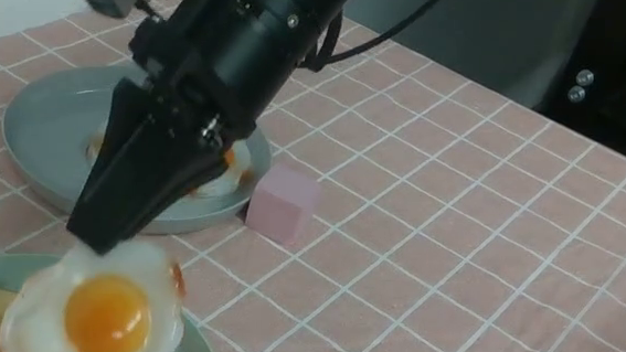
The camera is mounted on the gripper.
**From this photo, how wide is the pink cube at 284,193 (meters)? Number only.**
0.041

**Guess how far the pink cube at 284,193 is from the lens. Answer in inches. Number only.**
25.8

